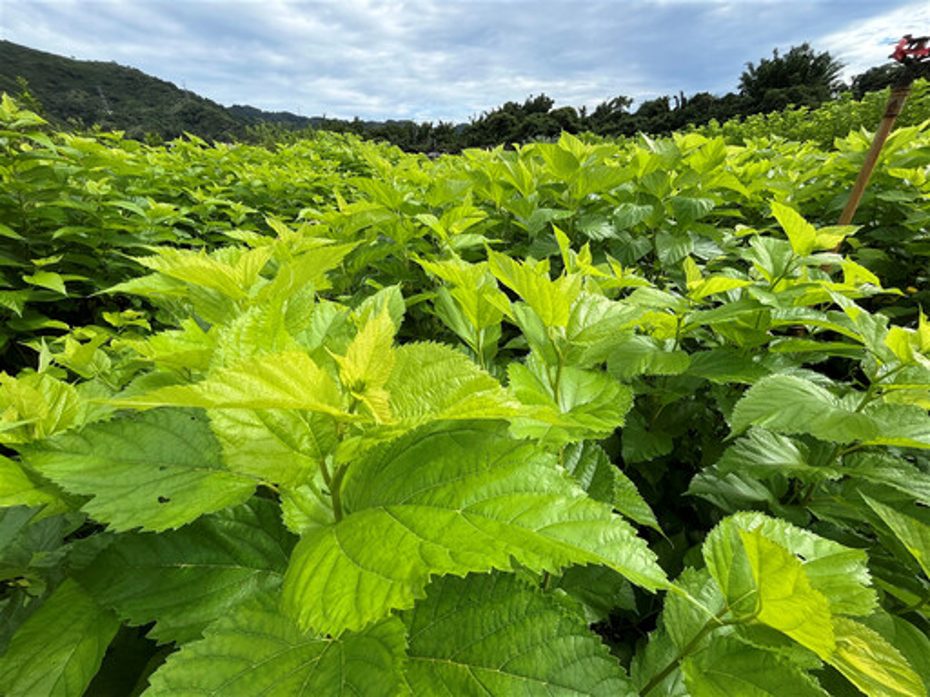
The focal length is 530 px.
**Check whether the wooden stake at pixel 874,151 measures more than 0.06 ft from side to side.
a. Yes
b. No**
a

